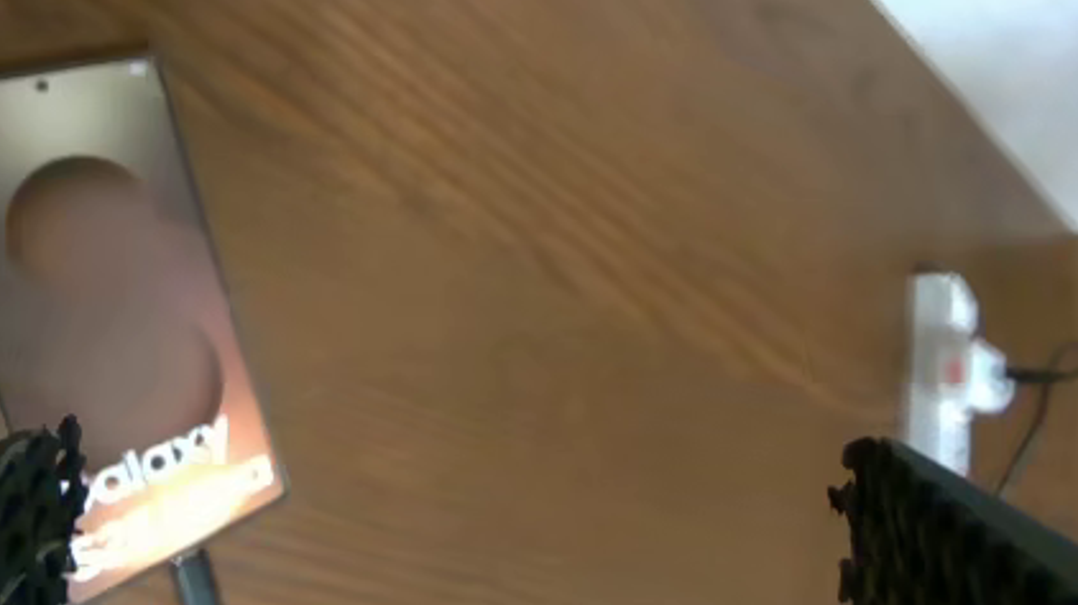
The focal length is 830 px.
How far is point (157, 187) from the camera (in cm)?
27.7
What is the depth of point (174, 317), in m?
0.278
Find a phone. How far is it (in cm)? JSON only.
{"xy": [52, 154], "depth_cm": 25.8}
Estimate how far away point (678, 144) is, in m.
0.491
